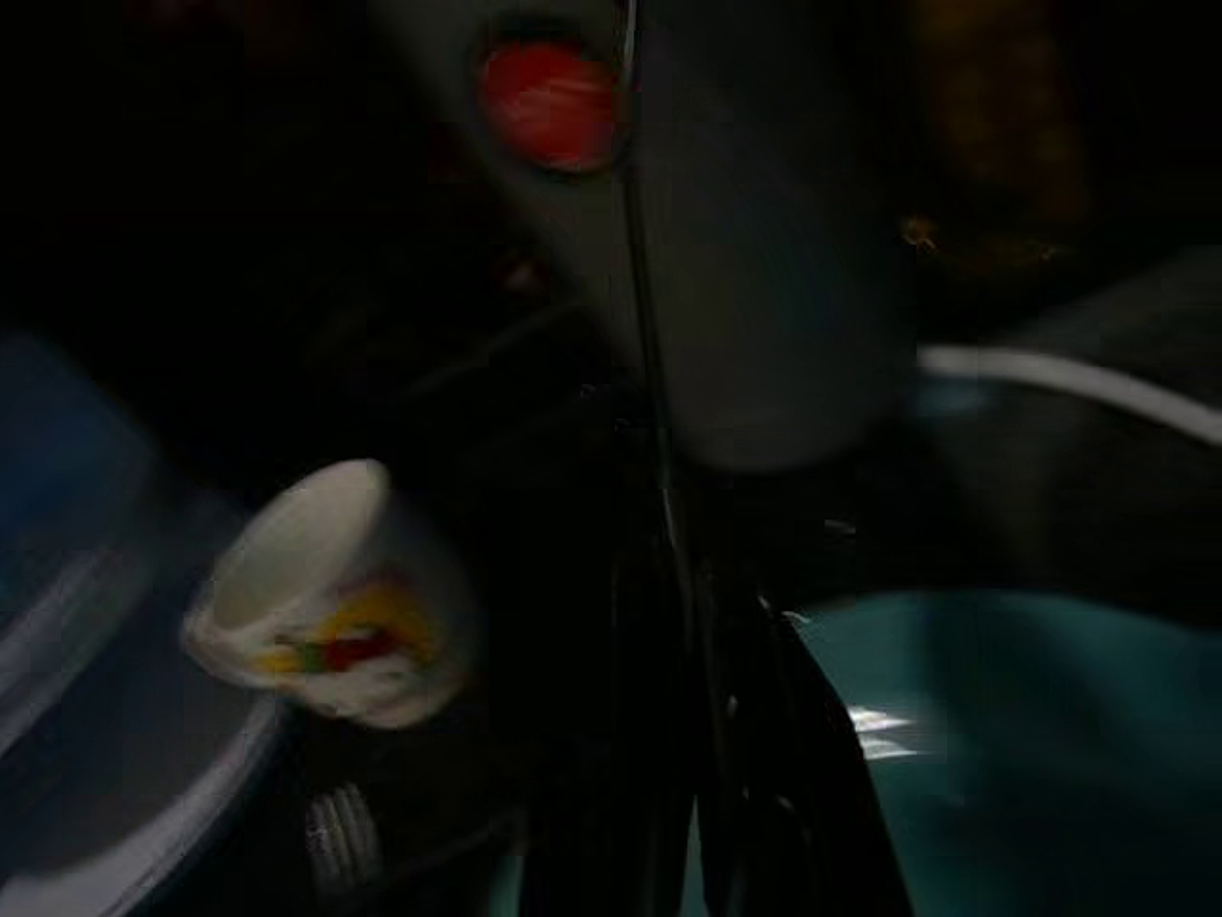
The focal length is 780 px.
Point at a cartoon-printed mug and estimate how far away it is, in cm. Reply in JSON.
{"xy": [337, 606], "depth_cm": 27.2}
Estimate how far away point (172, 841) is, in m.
0.317
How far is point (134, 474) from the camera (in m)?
0.340
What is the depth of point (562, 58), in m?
0.194
